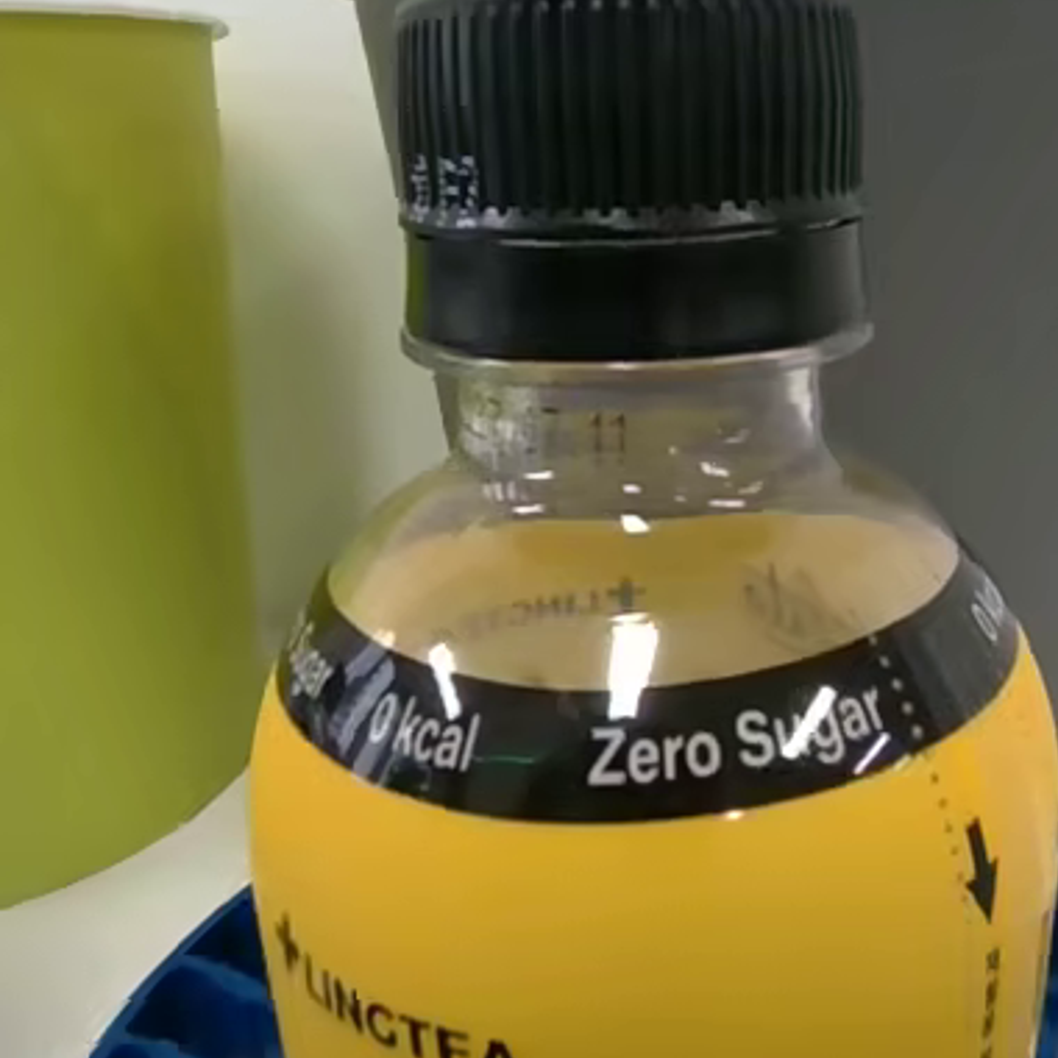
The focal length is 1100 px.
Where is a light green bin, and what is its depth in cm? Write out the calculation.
Pixel: (98, 466)
Endpoints: (133, 12), (133, 856)
Size in the image = 856 - 12 = 844 px
True size ≈ 23.2 cm
Distance from the camera = focal length · true size / size in the image = 1100 · 23.2 / 844 = 30.2 cm
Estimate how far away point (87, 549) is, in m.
0.286
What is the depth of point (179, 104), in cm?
28.8
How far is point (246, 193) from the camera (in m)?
0.390
